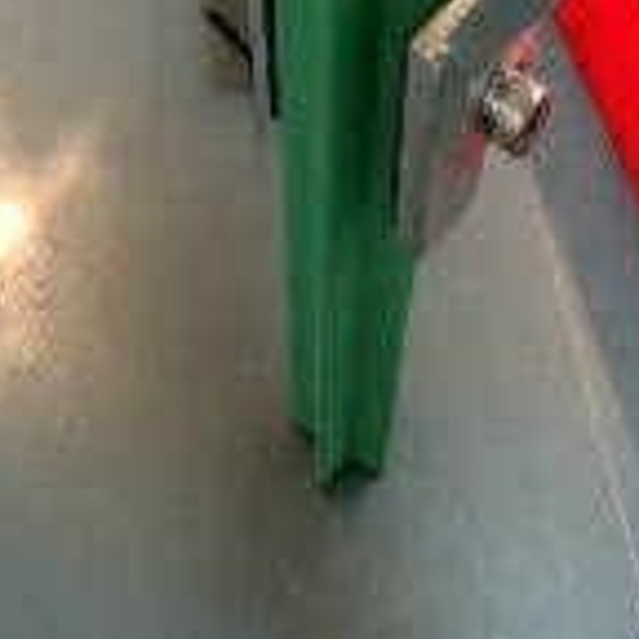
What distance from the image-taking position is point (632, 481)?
0.741 feet

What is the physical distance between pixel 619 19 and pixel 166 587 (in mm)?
231

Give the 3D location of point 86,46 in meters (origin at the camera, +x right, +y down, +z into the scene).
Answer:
(-0.106, -0.093, 0.311)

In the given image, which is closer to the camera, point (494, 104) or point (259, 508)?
point (494, 104)

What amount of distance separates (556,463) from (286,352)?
95 millimetres

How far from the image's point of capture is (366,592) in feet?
0.69

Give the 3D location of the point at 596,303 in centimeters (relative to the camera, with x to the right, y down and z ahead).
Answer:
(10.3, -0.4, 25.4)

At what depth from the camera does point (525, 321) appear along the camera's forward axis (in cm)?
25.1

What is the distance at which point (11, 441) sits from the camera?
0.23 m

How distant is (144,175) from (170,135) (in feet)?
0.06

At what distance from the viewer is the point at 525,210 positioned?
272mm

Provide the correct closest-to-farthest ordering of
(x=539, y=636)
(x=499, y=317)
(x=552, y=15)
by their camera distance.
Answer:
(x=539, y=636) → (x=499, y=317) → (x=552, y=15)

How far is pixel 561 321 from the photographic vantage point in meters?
0.25

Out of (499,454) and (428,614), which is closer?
(428,614)

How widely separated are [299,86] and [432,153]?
0.04 meters

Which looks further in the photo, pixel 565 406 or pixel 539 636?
pixel 565 406

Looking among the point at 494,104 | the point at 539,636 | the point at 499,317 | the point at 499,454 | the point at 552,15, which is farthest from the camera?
the point at 552,15

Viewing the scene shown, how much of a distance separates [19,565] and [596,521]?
0.591ft

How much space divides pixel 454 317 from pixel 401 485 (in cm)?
5.3

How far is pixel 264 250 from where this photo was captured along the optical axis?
264 millimetres

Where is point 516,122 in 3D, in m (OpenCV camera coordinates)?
(0.034, -0.026, 0.117)

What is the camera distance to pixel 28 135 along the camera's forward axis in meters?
0.29

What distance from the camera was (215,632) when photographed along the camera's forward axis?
0.680ft
